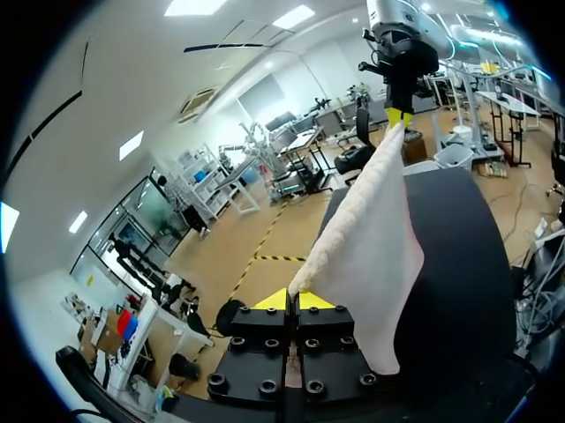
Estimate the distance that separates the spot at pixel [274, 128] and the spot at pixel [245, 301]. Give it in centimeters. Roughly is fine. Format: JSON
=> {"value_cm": 513}
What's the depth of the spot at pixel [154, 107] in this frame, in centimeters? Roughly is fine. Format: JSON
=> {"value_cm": 191}
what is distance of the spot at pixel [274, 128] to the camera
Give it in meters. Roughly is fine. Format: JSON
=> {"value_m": 5.33}
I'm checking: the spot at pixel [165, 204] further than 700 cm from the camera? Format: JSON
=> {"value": false}
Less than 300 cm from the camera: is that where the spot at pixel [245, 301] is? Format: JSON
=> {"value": true}
